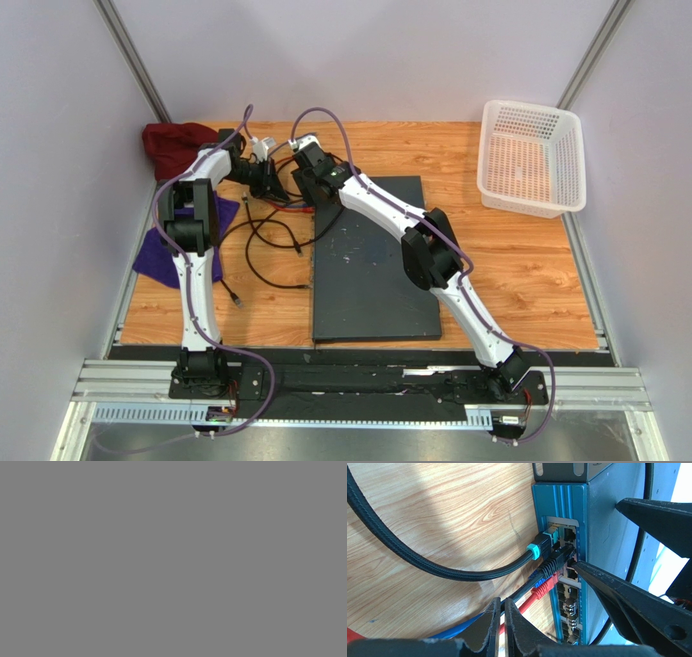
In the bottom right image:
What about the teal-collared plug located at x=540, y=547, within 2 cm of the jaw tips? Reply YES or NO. NO
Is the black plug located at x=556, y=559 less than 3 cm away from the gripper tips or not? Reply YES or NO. NO
